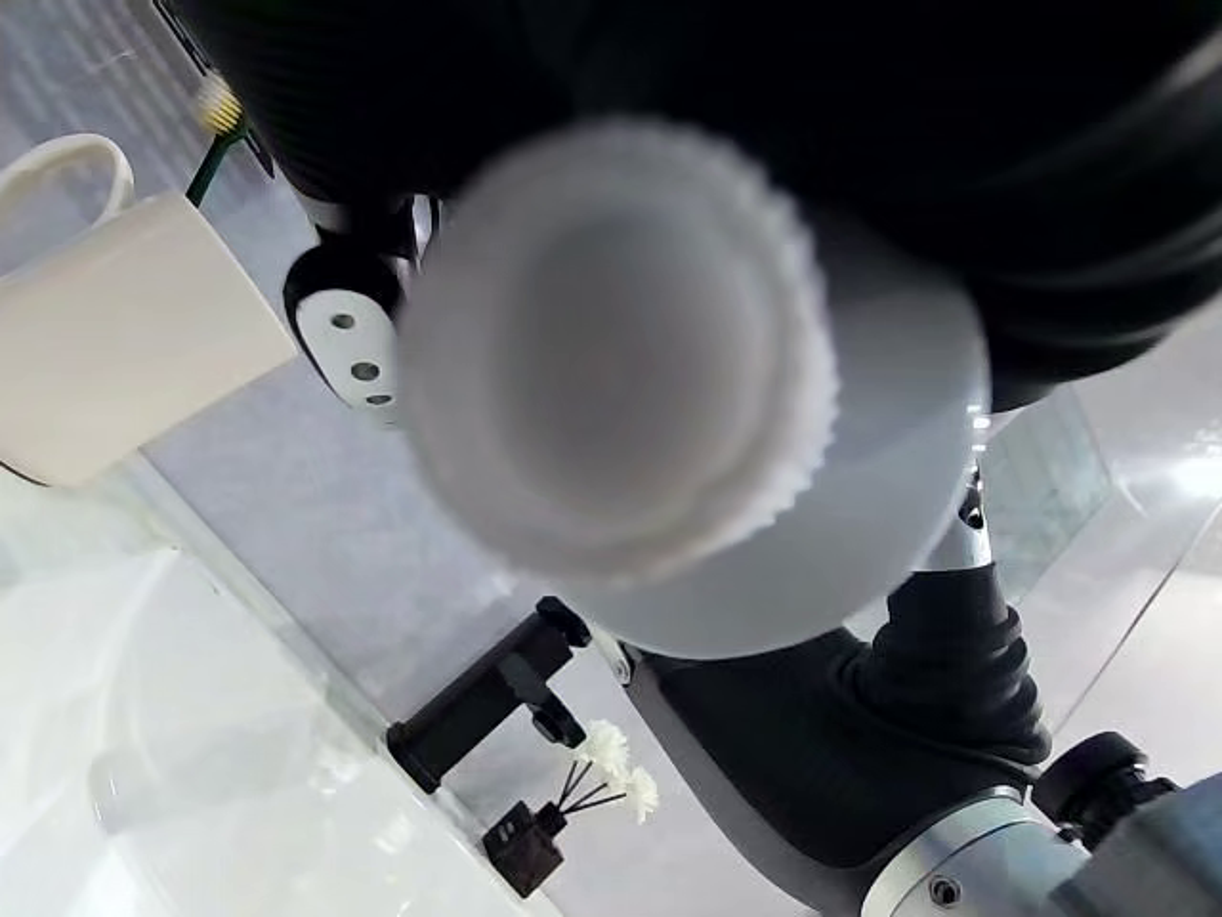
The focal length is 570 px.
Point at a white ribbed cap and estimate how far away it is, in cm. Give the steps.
Pixel: (617, 373)
Edges: (581, 129), (645, 579)
Apparent size = √((645 − 581)² + (579 − 129)²) = 455 px
Actual size ≈ 4.4 cm
Depth = focal length × actual size ÷ apparent size = 570 × 4.4 ÷ 455 = 5.5 cm
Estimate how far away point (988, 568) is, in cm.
10.9
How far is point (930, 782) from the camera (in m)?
0.104
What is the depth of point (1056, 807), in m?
0.099
